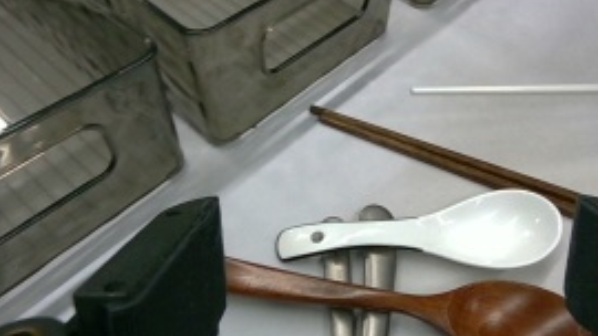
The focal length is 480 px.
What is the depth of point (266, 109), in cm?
26.9
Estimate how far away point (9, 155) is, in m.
0.167
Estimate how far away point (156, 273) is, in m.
0.071
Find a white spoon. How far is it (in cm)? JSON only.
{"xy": [495, 231], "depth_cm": 23.4}
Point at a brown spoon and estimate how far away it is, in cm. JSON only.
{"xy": [506, 319], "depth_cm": 20.3}
